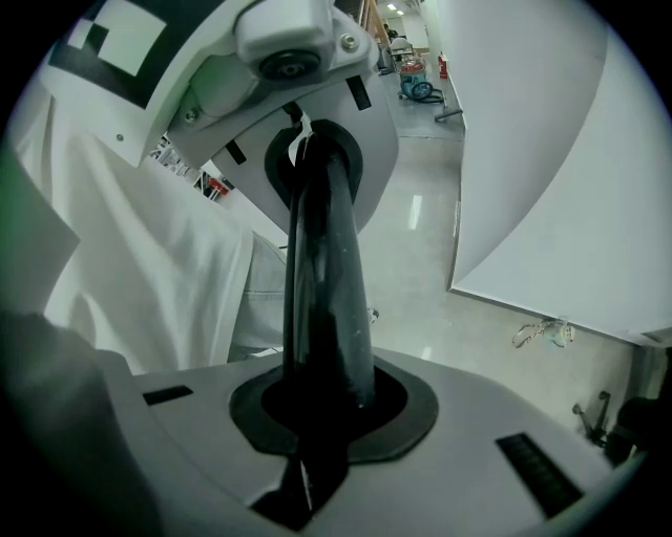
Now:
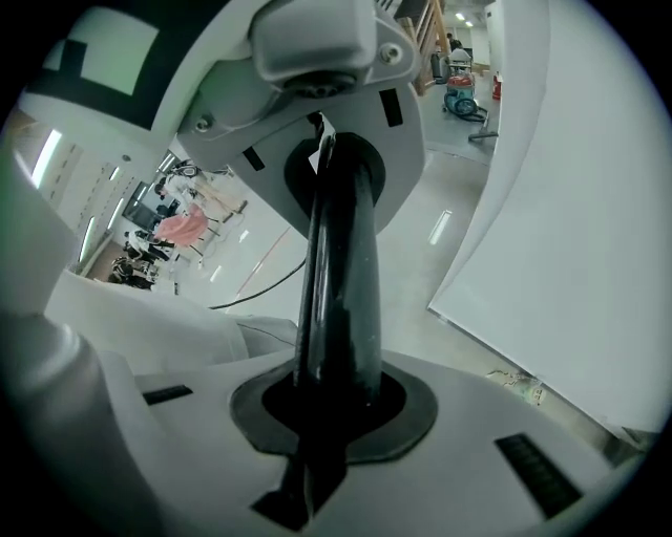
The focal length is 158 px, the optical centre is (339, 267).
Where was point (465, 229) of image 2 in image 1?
[455, 205]
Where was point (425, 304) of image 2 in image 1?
[446, 287]
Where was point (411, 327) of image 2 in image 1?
[438, 313]
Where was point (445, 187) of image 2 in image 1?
[423, 170]
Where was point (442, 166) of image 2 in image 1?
[417, 150]
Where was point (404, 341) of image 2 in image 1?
[436, 328]
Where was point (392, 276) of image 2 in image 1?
[402, 268]
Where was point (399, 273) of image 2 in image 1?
[409, 263]
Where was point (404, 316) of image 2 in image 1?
[428, 303]
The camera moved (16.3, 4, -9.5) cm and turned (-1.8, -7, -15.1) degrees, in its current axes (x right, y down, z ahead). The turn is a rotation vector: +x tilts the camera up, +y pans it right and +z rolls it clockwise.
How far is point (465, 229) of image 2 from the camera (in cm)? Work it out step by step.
In image 1: (455, 205)
Lens distortion: too large to triangulate
Depth ≈ 94.3 cm
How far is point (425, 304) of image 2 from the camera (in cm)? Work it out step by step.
In image 1: (446, 287)
Lens distortion: too large to triangulate
Depth ≈ 87.6 cm
